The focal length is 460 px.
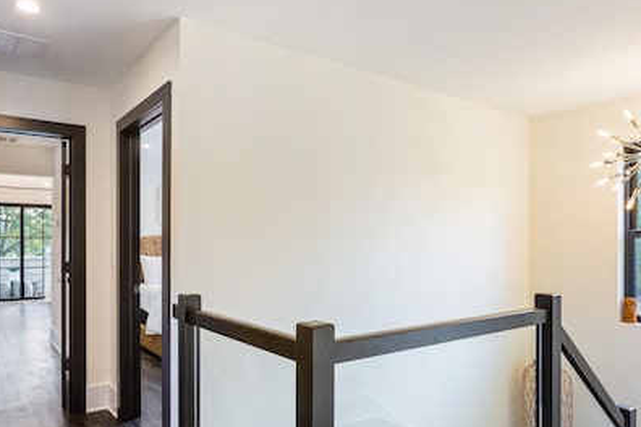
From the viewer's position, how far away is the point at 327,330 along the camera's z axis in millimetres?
1534

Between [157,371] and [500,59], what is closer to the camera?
[500,59]

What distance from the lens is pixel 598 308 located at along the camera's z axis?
4314 mm

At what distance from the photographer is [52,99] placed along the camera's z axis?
10.8ft

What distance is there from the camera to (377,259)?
135 inches

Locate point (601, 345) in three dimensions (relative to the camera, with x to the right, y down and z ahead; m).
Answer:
(2.40, 1.16, 4.27)

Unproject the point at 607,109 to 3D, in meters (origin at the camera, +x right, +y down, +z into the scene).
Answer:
(2.42, -0.87, 4.38)

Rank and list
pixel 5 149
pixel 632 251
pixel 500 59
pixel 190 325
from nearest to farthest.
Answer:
pixel 190 325, pixel 500 59, pixel 632 251, pixel 5 149

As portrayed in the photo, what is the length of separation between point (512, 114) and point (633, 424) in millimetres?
2786

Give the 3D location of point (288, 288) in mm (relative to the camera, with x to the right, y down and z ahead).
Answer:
(-205, 471, 2844)

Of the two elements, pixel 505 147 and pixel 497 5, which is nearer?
pixel 497 5

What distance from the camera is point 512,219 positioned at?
15.3 feet

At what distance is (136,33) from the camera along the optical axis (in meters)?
2.64

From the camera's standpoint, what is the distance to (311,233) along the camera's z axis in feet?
9.86

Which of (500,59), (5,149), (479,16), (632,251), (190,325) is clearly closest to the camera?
(190,325)

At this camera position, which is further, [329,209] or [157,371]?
[157,371]

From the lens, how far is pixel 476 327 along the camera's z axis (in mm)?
2201

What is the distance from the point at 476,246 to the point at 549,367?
6.01 ft

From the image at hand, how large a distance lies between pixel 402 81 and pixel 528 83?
976mm

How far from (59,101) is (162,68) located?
1.21m

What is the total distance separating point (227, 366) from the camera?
2427 mm

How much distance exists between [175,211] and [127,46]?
1135 millimetres

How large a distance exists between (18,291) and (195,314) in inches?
367
